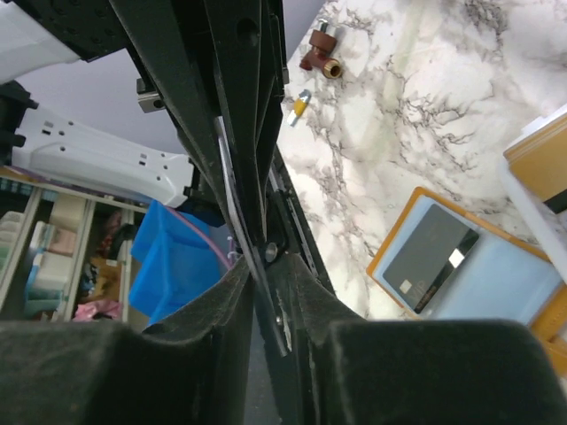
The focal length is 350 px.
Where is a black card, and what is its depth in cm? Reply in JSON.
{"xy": [436, 248], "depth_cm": 29.9}
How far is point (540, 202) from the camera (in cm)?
23.2
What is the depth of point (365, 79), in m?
0.452
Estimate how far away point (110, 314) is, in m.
2.089
